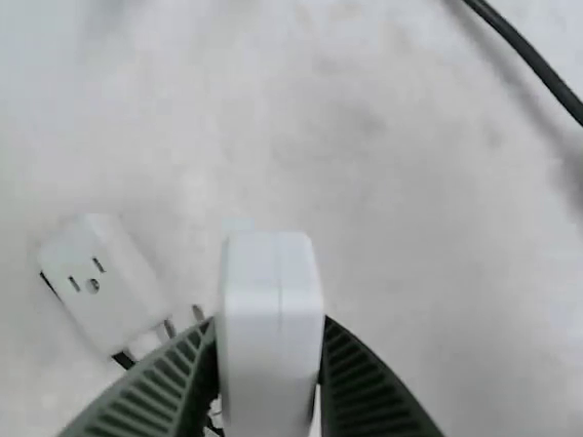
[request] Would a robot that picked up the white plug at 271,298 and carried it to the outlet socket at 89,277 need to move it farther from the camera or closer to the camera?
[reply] farther
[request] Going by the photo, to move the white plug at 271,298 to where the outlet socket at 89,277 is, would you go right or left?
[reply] left
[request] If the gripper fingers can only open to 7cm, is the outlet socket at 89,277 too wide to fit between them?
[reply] no
